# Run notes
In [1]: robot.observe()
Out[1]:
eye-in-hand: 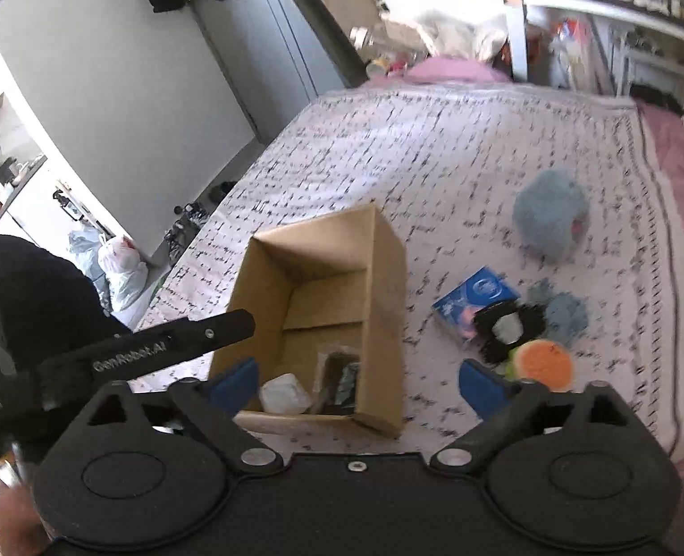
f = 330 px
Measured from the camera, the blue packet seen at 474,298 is 295 mm away.
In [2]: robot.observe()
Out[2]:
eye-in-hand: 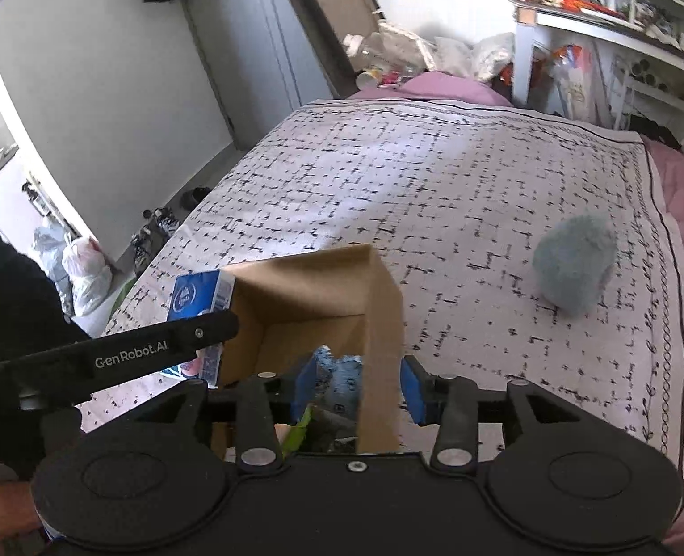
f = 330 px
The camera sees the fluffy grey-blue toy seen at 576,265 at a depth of 229 mm.
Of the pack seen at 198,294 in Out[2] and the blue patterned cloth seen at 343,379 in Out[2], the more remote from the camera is the blue patterned cloth.
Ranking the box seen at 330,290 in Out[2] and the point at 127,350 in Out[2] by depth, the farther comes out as the box seen at 330,290 in Out[2].
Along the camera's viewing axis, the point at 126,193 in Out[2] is 1193 mm out.
